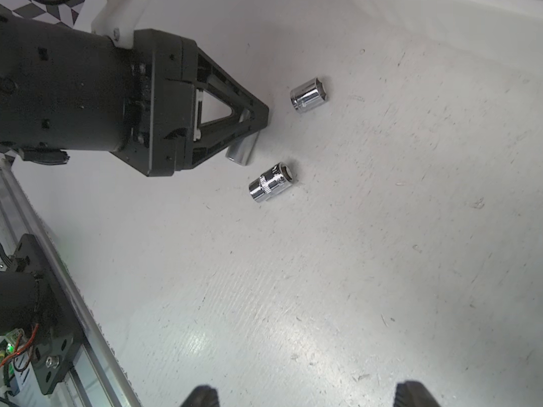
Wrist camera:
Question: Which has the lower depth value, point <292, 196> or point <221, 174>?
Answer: point <292, 196>

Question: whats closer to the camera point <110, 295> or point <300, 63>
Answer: point <300, 63>

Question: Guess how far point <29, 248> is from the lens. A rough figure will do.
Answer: 40 centimeters

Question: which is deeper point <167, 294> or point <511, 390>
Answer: point <167, 294>

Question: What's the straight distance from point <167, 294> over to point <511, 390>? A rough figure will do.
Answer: 23 centimeters

